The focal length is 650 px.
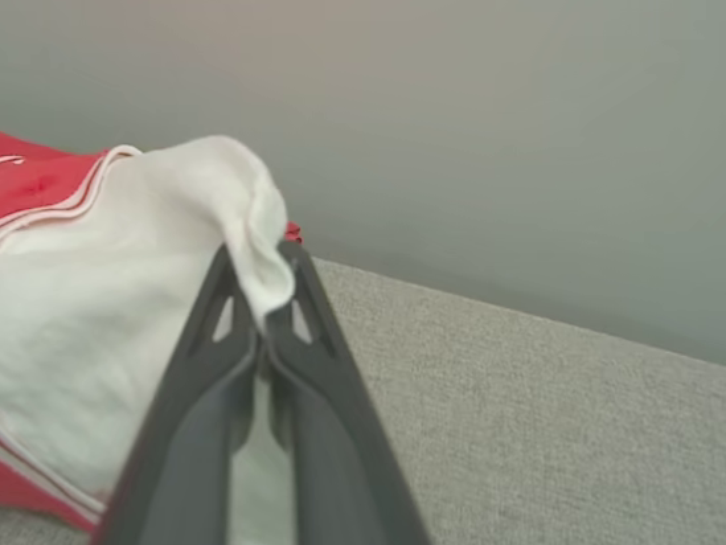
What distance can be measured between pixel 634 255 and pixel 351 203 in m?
0.206

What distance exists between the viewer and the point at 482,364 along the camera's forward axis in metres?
0.279

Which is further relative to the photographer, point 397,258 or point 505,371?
point 397,258

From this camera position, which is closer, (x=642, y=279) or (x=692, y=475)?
(x=692, y=475)

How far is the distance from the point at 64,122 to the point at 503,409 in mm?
443

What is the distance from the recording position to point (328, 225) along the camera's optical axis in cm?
54.9

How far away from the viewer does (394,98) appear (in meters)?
0.450

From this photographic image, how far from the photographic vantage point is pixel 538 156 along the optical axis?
0.463m

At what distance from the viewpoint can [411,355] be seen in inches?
10.71

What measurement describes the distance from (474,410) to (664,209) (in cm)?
28.4

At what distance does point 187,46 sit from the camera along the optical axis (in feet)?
1.470

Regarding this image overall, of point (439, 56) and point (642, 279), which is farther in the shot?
point (642, 279)

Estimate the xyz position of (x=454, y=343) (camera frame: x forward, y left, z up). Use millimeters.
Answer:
(285, -36, -29)

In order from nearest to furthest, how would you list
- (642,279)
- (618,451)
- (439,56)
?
(618,451)
(439,56)
(642,279)

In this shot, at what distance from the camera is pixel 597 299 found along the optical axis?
0.548 meters

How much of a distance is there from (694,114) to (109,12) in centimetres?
39.4

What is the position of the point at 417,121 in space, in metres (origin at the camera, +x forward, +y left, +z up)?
(0.460, -0.037, 0.106)

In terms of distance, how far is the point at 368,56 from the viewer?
43.0 centimetres

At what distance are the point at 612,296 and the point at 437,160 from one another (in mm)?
178

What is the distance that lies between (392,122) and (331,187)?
0.081m

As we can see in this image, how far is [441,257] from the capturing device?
21.60 inches

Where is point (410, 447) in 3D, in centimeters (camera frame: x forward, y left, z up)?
(24.1, -1.5, -6.0)

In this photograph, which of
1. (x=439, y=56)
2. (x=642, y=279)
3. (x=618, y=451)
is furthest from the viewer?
(x=642, y=279)
